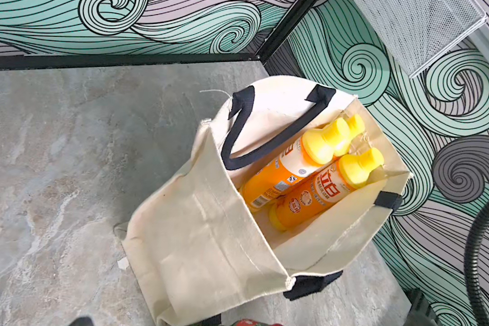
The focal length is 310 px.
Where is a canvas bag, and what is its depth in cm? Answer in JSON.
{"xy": [206, 264], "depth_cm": 29.7}
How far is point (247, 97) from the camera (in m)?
0.32
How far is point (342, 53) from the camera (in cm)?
79.6
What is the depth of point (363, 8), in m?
0.67
